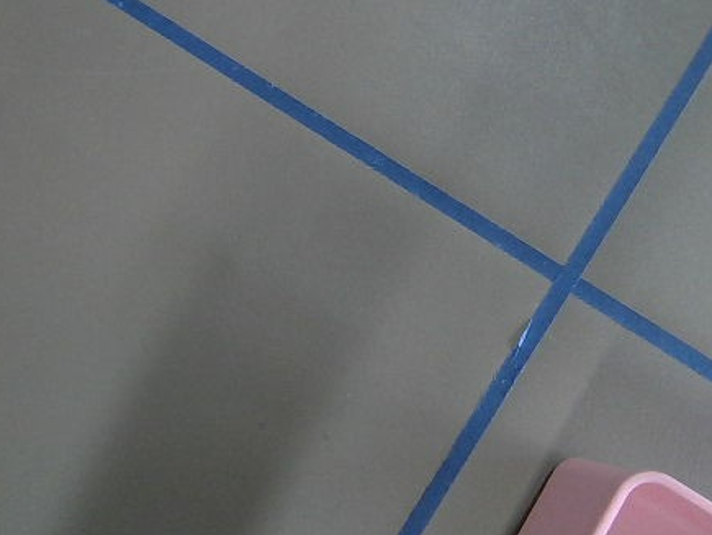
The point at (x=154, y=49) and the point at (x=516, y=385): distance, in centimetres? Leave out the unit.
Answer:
26.8
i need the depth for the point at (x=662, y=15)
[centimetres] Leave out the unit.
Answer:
42.3
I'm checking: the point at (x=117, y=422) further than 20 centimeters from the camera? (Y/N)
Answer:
Y.
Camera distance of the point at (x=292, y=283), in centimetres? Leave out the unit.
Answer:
40.5
